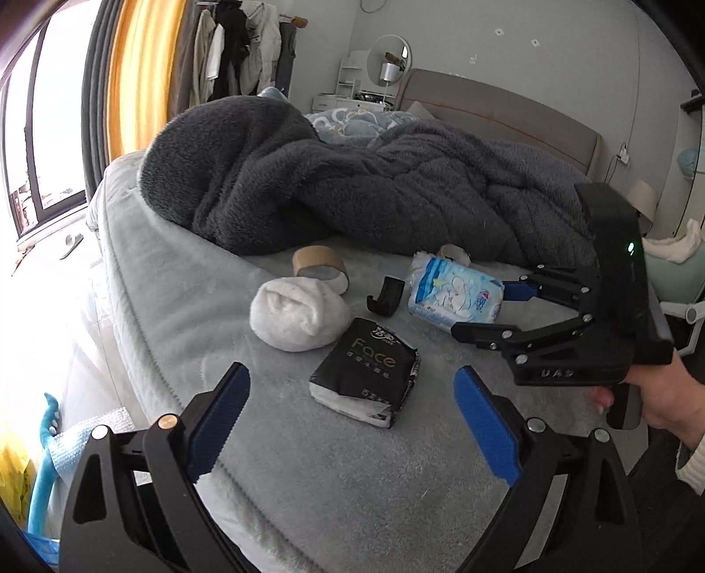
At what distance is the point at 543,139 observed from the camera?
1.20 meters

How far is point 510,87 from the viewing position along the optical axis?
1283 millimetres

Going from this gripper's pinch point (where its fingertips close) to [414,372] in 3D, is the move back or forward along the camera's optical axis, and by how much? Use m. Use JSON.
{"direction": "forward", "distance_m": 0.040}

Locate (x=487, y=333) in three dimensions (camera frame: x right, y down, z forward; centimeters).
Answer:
(9.6, 2.9, 17.2)

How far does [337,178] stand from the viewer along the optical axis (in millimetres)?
258

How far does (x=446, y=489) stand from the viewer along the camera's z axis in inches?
4.58

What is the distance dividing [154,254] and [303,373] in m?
0.24

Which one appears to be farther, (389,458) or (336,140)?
(336,140)

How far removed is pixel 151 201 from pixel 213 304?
18.6cm

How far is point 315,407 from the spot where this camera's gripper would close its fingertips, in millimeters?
48

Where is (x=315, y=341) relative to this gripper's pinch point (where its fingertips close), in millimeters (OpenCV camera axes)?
(-23, -3, 42)

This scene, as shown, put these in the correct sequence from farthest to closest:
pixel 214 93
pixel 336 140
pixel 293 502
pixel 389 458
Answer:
1. pixel 214 93
2. pixel 336 140
3. pixel 389 458
4. pixel 293 502

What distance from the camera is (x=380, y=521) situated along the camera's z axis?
0.10 m

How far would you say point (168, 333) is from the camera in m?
0.18

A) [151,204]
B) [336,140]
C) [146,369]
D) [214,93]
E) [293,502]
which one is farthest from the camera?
[214,93]

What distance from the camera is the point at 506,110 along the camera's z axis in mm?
1300

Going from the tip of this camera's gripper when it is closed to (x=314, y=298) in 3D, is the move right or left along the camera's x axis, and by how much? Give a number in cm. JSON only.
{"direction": "left", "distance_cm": 2.3}

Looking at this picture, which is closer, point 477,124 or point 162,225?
point 162,225

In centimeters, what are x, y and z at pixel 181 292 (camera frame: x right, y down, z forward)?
(-15.6, 0.1, 21.6)

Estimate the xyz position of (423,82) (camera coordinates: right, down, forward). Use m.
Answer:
(0.561, -1.604, 1.566)

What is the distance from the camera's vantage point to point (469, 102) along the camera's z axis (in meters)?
1.43

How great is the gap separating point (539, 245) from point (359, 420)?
0.38 meters

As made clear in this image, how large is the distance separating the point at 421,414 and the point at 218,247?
243 millimetres

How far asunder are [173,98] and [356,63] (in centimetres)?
165.8

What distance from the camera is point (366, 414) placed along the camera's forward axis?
144 mm

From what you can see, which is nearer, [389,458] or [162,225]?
[389,458]

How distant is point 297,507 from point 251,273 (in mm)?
196
